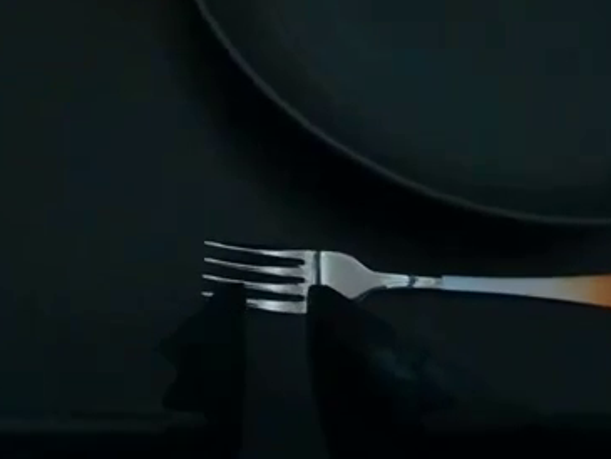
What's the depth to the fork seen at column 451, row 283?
19.4 centimetres
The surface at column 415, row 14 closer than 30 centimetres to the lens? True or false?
true
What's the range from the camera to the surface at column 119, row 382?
16.7 centimetres
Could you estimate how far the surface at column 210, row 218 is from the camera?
18.5 centimetres
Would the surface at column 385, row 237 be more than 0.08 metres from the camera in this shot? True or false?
true
